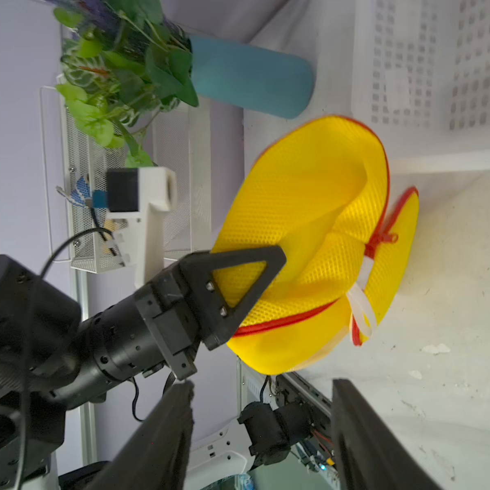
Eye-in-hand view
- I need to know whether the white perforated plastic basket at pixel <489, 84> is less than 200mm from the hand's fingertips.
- No.
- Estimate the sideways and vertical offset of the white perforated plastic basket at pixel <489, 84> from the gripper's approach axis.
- Right: 229mm, up: 95mm.
